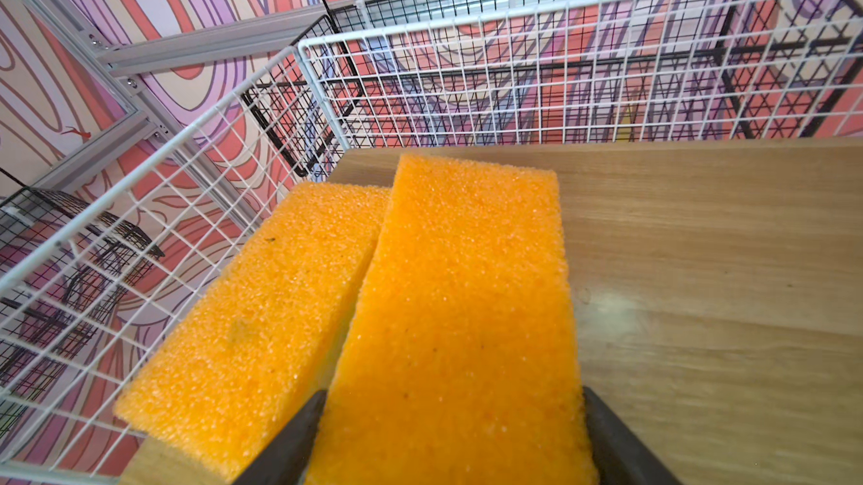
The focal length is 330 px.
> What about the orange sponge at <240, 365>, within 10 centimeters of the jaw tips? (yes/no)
yes
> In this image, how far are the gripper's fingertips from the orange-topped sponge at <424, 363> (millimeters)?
15
